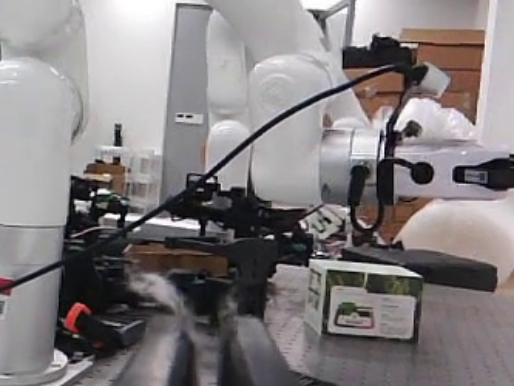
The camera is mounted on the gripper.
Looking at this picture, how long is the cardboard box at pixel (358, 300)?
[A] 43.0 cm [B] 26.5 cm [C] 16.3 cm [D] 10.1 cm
C
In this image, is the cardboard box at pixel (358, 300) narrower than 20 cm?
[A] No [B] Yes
B
